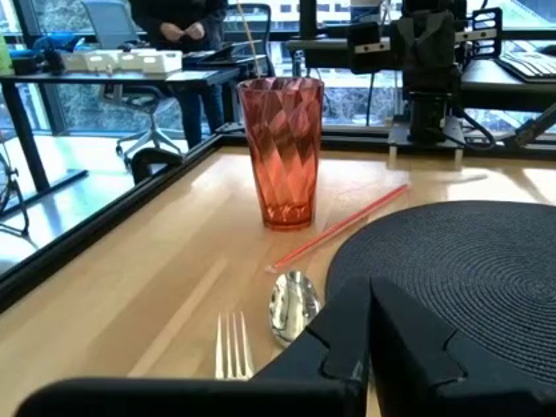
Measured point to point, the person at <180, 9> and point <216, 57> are 37.9 centimetres apart.
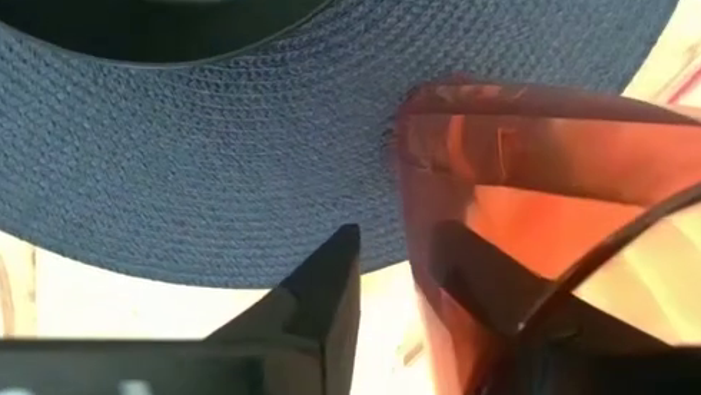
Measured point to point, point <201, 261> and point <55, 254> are 6.6 centimetres apart.
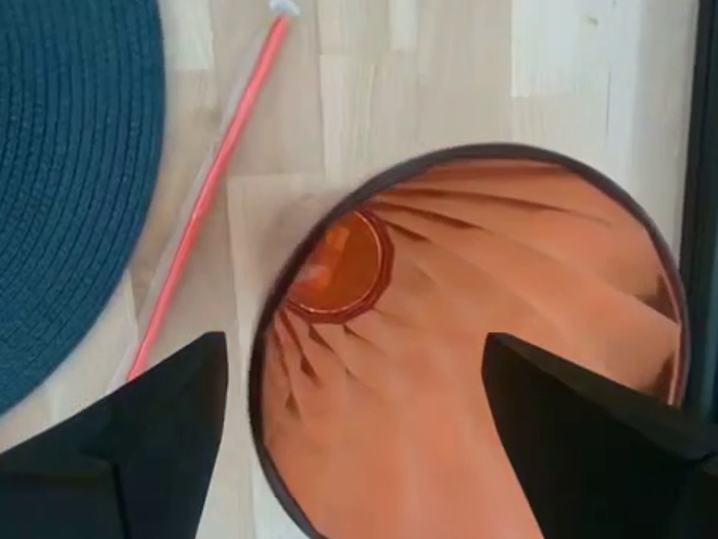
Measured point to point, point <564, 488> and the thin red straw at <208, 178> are 20.4 centimetres apart.
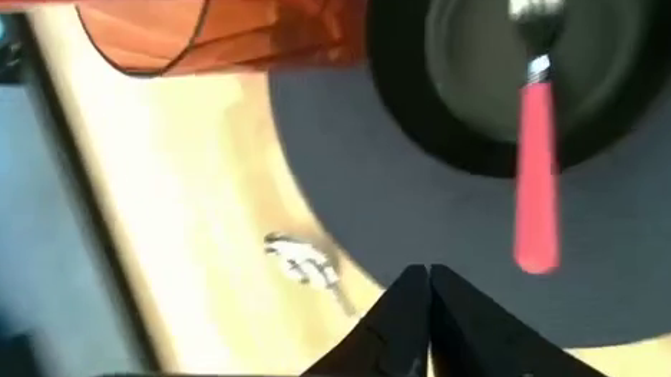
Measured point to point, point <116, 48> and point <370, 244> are 21.8 centimetres apart.
